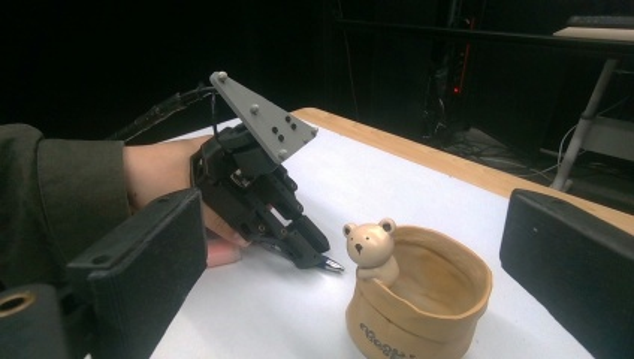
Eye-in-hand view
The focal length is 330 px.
From the camera's point of view, is the spot at (367, 289) more than 0.1 m away? Format: JSON

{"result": true}

From the camera's point of view, is the bear-trimmed cup at (419, 298) more than 0.4 m away? Format: JSON

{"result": false}

From the camera's point of view, is the spot at (443, 338) more than 0.23 m away? Format: JSON

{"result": false}

From the camera's point of view, is the spot at (476, 65) more than 1 m away? Format: JSON

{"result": true}

From the camera's point of view, is the spot at (239, 337) more than 0.14 m away? Format: JSON

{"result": true}

From the camera's point of view, is the spot at (20, 234) more than 0.5 m away? Format: JSON

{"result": false}

The spot at (350, 102) is further than the spot at (380, 308) by how much, in meters? Format: JSON

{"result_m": 1.387}

